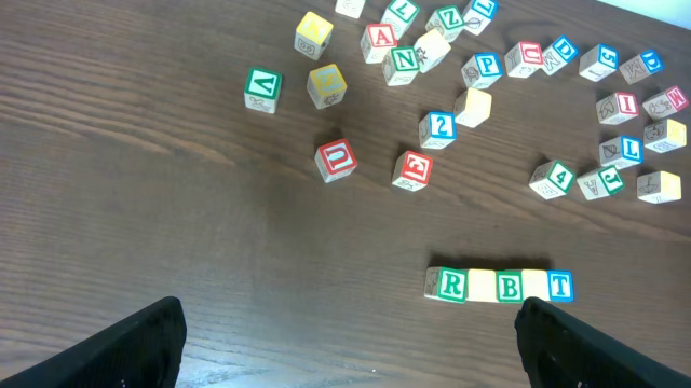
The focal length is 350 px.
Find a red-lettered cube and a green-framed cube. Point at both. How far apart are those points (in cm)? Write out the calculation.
Red-lettered cube: pixel (335, 157), depth ≈ 33.8 cm
Green-framed cube: pixel (262, 87), depth ≈ 33.6 cm
Gap in the image plane ≈ 9.7 cm
Depth gap = 33.8 − 33.6 = 0.2 cm
Distance = √(gap in the image plane² + depth gap²) = √(9.7² + 0.2²) = 9.7 cm
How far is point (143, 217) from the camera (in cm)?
31.6
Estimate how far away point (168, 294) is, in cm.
30.7
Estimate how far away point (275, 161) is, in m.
0.35
